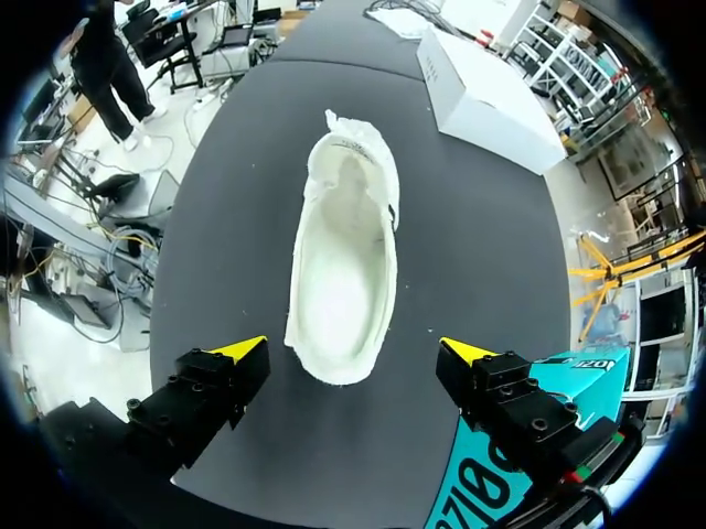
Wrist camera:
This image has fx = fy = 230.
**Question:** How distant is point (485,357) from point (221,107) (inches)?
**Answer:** 18.8

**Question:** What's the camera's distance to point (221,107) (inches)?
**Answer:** 11.7

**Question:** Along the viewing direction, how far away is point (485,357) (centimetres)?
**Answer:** 7.4

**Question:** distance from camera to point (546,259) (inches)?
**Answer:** 13.0

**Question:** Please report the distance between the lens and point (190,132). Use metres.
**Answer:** 1.094

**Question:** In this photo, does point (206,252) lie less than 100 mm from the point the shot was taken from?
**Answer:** Nope

